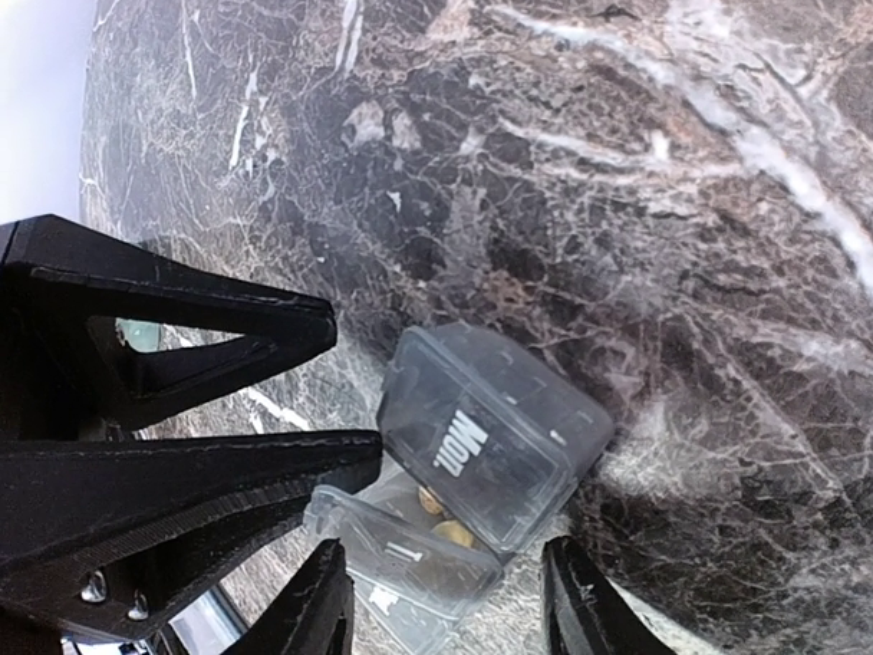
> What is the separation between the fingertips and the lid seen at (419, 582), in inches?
0.4 inches.
